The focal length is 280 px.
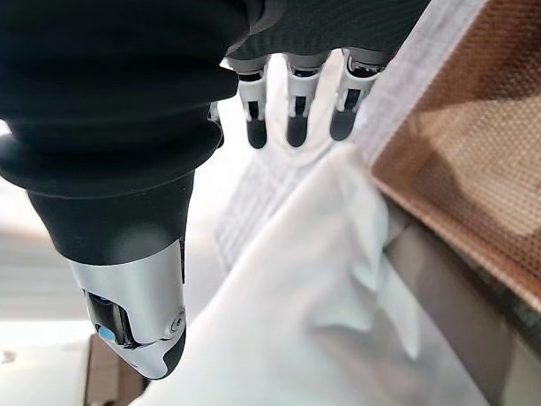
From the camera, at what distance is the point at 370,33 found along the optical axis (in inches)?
4.10

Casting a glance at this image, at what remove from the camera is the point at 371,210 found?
44.8 centimetres

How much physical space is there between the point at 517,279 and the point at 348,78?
1.132 ft

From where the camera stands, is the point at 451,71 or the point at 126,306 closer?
the point at 126,306

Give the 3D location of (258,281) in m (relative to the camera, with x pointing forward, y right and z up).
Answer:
(0.373, -0.017, -0.106)

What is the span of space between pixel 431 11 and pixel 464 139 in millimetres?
446

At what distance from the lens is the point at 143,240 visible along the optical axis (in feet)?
0.201

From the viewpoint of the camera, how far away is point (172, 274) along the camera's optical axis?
7.2cm

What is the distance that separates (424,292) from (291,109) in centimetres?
31.3

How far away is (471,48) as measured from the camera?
434mm

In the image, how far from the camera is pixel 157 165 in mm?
53

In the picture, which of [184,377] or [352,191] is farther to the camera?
[352,191]

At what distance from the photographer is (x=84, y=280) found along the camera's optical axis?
64mm

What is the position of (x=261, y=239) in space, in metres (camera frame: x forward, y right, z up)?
(0.426, -0.014, -0.057)

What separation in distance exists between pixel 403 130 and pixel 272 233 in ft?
0.904

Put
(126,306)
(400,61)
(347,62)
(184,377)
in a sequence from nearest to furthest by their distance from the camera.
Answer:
(126,306), (347,62), (184,377), (400,61)

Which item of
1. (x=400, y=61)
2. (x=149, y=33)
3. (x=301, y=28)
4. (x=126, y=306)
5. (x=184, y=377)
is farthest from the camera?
(x=400, y=61)

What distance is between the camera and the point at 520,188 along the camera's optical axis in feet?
1.242

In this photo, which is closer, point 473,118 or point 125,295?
point 125,295

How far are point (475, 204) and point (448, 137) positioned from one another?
0.122m

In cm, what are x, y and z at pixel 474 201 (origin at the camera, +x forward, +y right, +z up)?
(41.0, 28.9, 0.1)

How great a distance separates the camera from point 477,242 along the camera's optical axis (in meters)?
0.390
